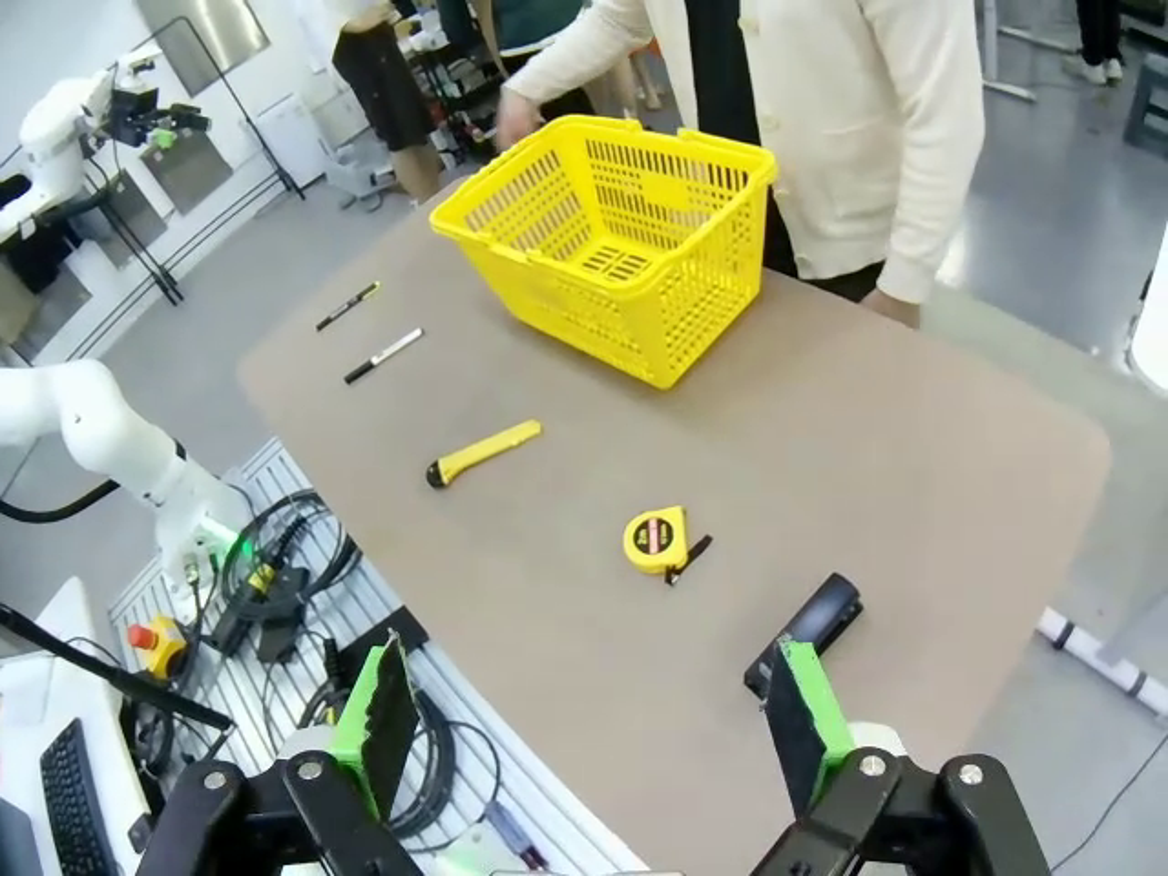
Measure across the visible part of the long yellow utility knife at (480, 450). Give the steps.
Real size: about 14.3 cm
Endpoints: (427, 480), (536, 420)
Size in the image = sqrt((536 - 427)^2 + (480 - 420)^2) = 124 px
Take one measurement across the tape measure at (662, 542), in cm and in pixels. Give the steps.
Real size: about 6.3 cm
Endpoints: (637, 568), (685, 520)
Size in the image = sqrt((685 - 637)^2 + (568 - 520)^2) = 68 px
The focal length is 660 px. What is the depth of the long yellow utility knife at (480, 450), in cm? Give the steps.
Depth = focal length * real size / size in the image = 660 * 14.3 / 124 = 76.1 cm
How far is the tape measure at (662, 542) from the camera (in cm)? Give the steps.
Depth = focal length * real size / size in the image = 660 * 6.3 / 68 = 61.1 cm
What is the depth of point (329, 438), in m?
0.871
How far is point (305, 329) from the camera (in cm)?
106.3
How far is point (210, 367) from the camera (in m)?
2.903
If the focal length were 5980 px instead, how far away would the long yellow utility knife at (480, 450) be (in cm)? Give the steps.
Depth = focal length * real size / size in the image = 5980 * 14.3 / 124 = 689.6 cm
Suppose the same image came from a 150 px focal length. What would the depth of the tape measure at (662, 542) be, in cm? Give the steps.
Depth = focal length * real size / size in the image = 150 * 6.3 / 68 = 13.9 cm
